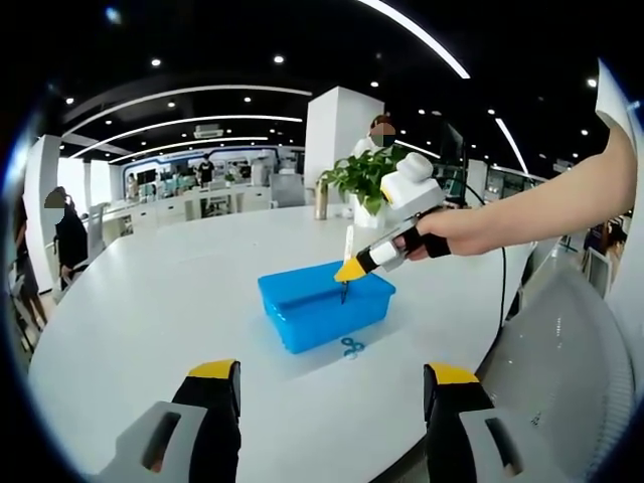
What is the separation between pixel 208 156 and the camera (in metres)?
3.982

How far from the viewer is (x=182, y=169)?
3.781 meters

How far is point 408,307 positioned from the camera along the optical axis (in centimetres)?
34.6

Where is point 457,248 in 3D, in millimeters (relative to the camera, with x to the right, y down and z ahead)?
(159, -17, 243)

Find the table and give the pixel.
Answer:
(152,322)

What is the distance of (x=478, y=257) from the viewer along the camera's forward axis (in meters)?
0.607

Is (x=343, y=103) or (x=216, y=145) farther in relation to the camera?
(x=216, y=145)

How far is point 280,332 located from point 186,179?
546.1 cm

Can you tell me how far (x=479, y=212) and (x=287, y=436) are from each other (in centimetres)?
30.8

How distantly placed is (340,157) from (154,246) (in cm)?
277.2

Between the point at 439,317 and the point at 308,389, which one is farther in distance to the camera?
the point at 439,317

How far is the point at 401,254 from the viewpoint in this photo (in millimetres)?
267

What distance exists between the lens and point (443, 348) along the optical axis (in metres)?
0.252

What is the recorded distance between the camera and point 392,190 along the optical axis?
0.824 ft

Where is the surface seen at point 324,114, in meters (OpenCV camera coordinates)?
(-0.165, -2.285, 2.726)

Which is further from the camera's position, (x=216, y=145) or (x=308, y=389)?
(x=216, y=145)

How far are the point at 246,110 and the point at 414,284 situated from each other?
189.72 inches

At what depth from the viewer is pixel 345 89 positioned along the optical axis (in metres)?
2.401
